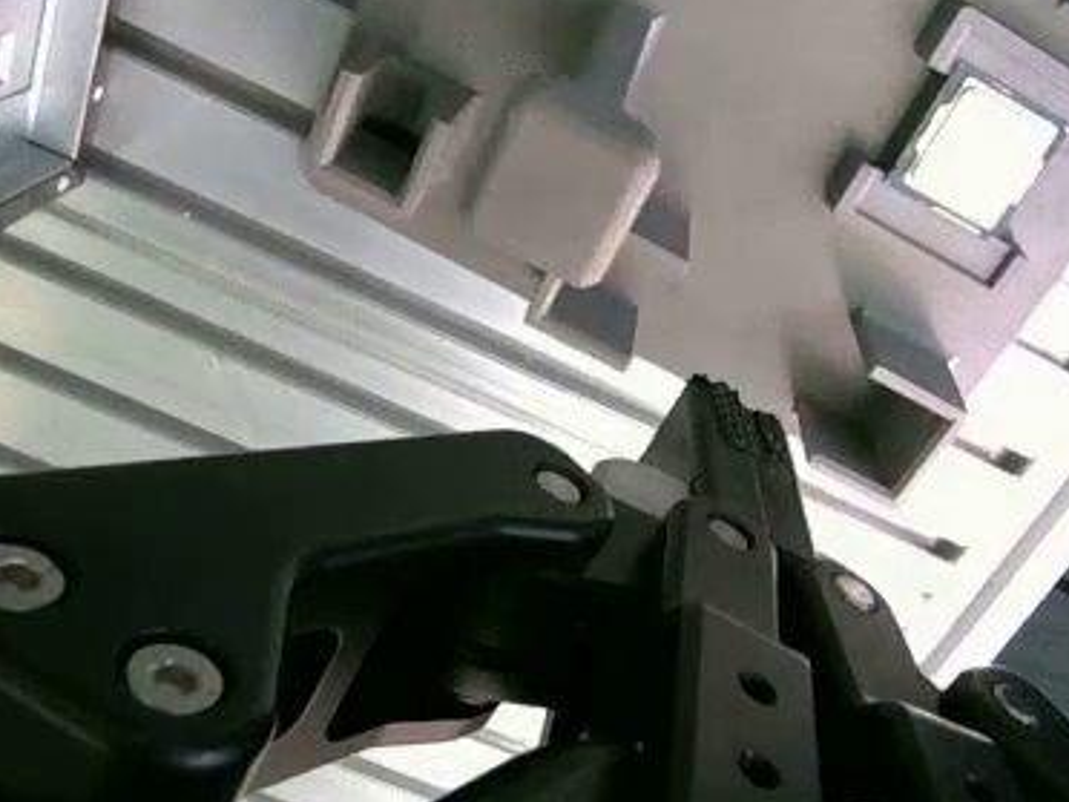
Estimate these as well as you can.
[INFO] breadth of the cpu at (984, 148): 3.5 centimetres
[INFO] the tray at (783, 15) camera range: 31.1 centimetres
